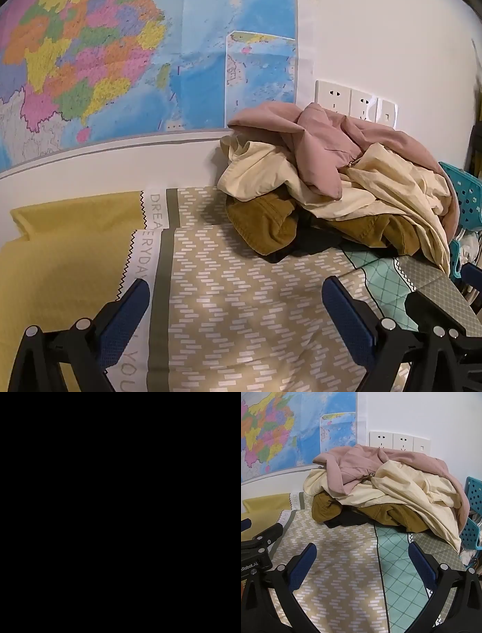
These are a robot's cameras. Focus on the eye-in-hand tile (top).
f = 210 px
The distance separating the patterned bedspread at pixel x=234, y=327 and the spot at pixel x=385, y=129 is roughly 40.0 cm.
The range offset of the spot at pixel x=182, y=124 beyond the patterned bedspread at pixel x=234, y=327 is 16.9 cm.
Going straight from the spot at pixel x=182, y=124 to the spot at pixel x=400, y=224 covers 40.4 cm.
The depth of the spot at pixel x=408, y=284 is 24.7 cm.
The distance from the camera to the spot at pixel x=128, y=75 is 30.8 cm.
The spot at pixel x=168, y=175 has a depth from the camera of 41.2 cm.
The distance between the lens and the spot at pixel x=333, y=53 is 34.4 cm.
